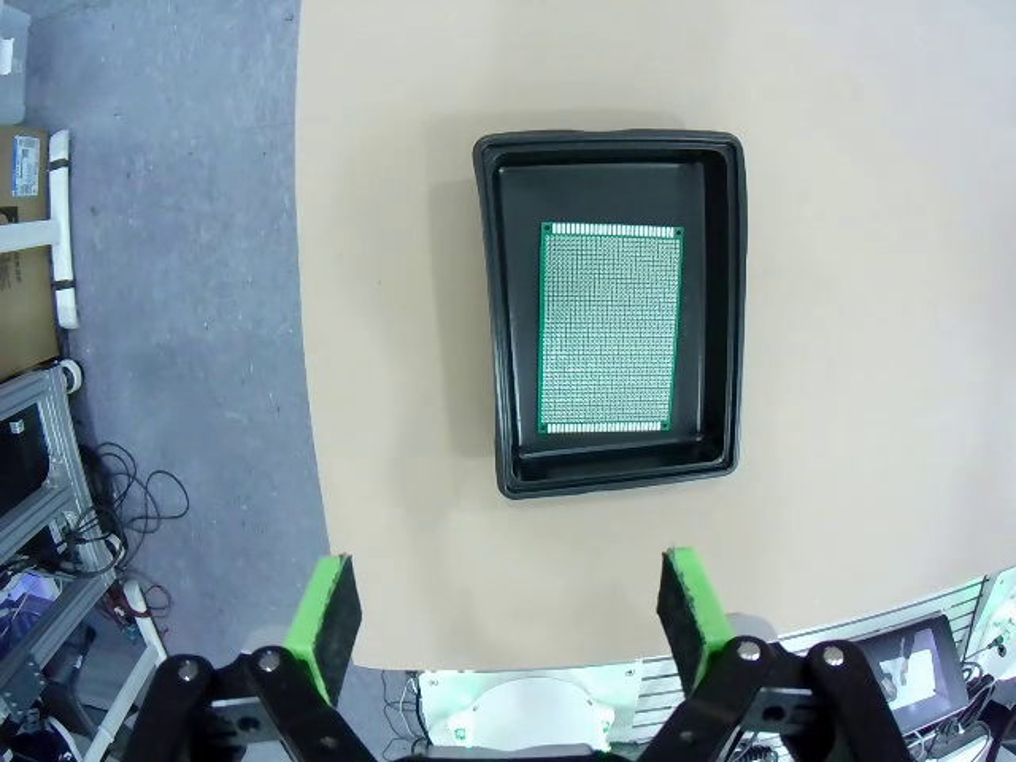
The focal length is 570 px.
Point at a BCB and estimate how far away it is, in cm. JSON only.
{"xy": [611, 326], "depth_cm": 31.5}
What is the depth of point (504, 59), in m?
0.27
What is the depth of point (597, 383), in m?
0.32
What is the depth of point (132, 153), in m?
1.02
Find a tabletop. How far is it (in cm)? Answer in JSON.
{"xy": [889, 524], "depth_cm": 37.5}
